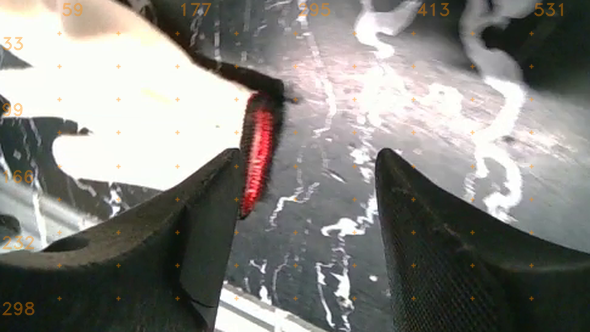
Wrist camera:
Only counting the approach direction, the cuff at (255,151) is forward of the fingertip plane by 0.043m.
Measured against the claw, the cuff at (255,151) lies left.
